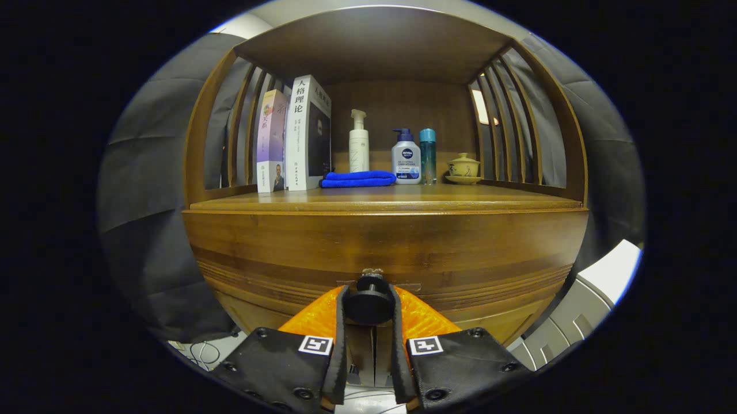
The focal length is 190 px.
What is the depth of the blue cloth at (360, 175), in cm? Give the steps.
Real size ≈ 12.7 cm
Endpoints: (325, 175), (394, 175)
Apparent size = 394 − 325 = 69 px
Distance from the camera = focal length × real size ÷ apparent size = 190 × 12.7 ÷ 69 = 35.0 cm
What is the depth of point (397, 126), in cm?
44.9
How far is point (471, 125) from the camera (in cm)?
43.0
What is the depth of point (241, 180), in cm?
29.4
